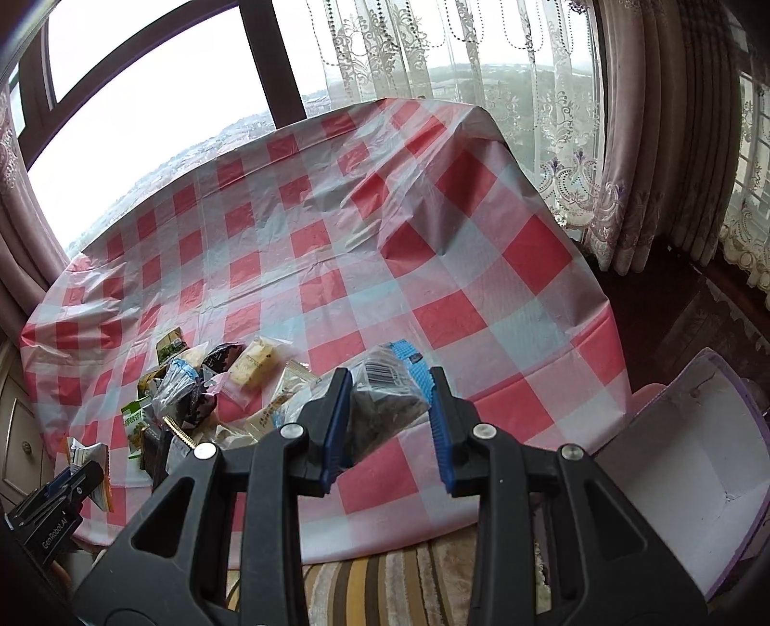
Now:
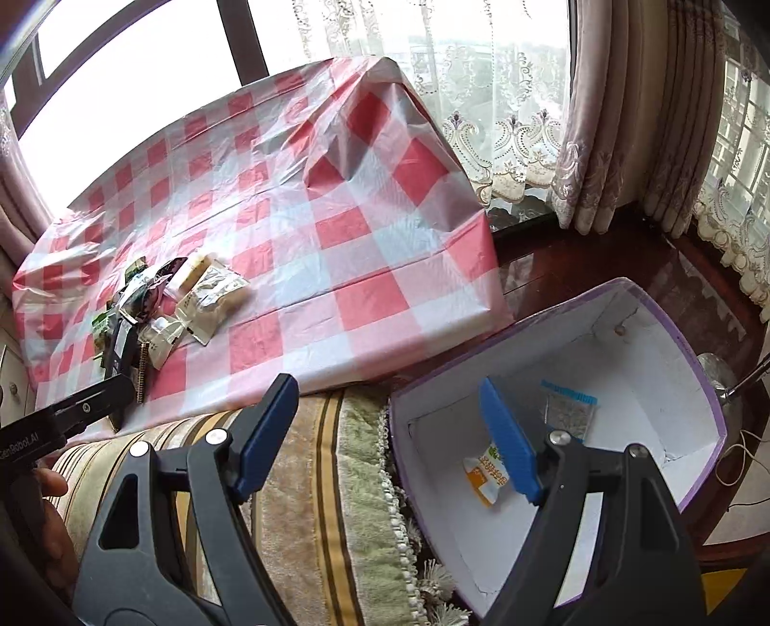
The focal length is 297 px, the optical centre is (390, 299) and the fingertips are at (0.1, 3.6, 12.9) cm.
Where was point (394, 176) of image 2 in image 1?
[506, 257]
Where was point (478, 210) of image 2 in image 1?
[604, 302]
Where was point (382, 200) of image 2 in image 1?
[491, 284]
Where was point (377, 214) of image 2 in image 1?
[487, 301]
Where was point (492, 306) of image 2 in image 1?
[626, 408]
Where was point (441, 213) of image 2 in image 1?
[565, 305]
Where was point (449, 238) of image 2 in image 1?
[576, 334]
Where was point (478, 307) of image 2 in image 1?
[616, 412]
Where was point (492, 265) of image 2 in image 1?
[623, 364]
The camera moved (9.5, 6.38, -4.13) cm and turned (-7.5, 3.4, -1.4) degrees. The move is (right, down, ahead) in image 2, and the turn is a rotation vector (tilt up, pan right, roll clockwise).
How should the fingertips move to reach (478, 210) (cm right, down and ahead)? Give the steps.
In image 1: (604, 302)
Lens distortion: too large to triangulate
Depth by eye: about 27.0 cm
Right of the camera: about 8.5 cm
Down from the camera: about -8.6 cm
From the fingertips = (right, down, depth) - fingertips = (8.5, -8.6, 27.0) - (0.1, 3.6, 12.9) = (8.4, -12.2, 14.1) cm
Between the fingers? no
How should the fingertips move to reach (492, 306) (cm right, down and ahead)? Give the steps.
In image 1: (626, 408)
Lens distortion: too large to triangulate
Depth by eye: about 23.4 cm
Right of the camera: about 8.4 cm
Down from the camera: about 0.6 cm
From the fingertips = (right, down, depth) - fingertips = (8.4, 0.6, 23.4) - (0.1, 3.6, 12.9) = (8.3, -3.0, 10.5) cm
Between the fingers? no
